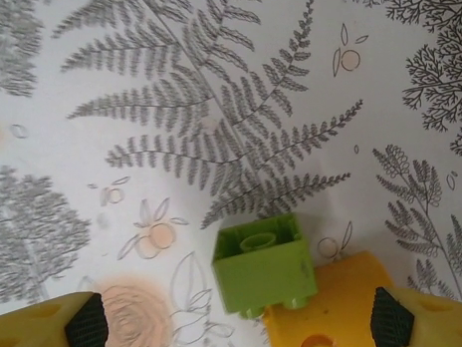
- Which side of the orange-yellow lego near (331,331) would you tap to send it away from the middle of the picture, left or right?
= left
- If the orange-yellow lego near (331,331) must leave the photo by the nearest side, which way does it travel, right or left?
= right
